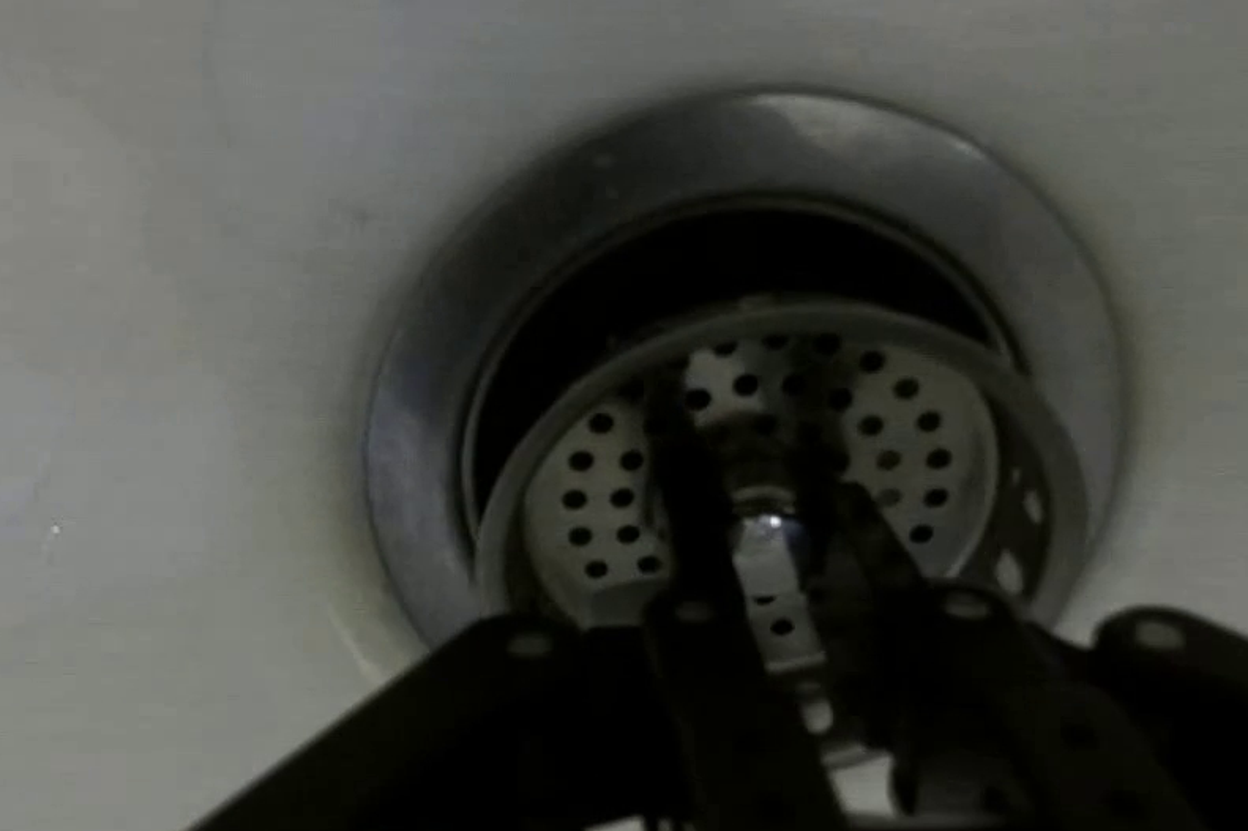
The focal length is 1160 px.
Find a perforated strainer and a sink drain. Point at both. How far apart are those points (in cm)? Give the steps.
Perforated strainer: pixel (832, 379), depth: about 16.1 cm
Sink drain: pixel (769, 276), depth: about 15.7 cm
Offset across the image: about 1.7 cm
Depth offset = 16.1 - 15.7 = 0.4 cm
Distance = sqrt(offset across the image^2 + depth offset^2) = sqrt(1.7^2 + 0.4^2) = 1.7 cm
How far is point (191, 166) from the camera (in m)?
0.148
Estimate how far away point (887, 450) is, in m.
0.166
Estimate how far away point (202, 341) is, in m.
0.158
